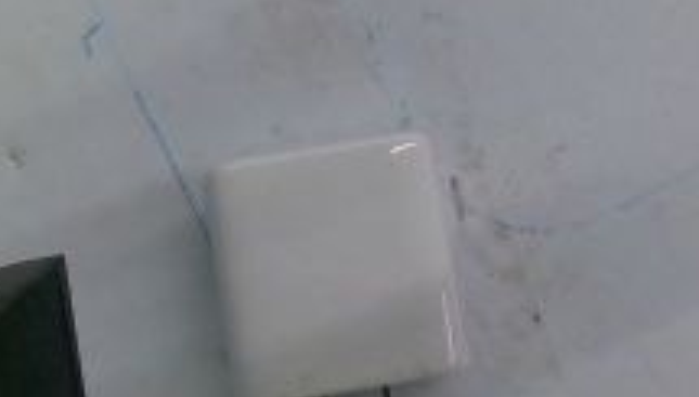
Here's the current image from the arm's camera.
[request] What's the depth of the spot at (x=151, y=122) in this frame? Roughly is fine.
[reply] The camera is 17 cm from the spot at (x=151, y=122).
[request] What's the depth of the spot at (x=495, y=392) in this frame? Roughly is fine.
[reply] The camera is 16 cm from the spot at (x=495, y=392).
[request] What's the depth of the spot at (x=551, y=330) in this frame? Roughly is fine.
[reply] The camera is 16 cm from the spot at (x=551, y=330).
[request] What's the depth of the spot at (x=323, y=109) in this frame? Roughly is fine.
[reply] The camera is 17 cm from the spot at (x=323, y=109).
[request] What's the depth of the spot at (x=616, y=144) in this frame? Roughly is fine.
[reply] The camera is 17 cm from the spot at (x=616, y=144).
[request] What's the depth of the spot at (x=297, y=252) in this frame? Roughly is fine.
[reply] The camera is 14 cm from the spot at (x=297, y=252).
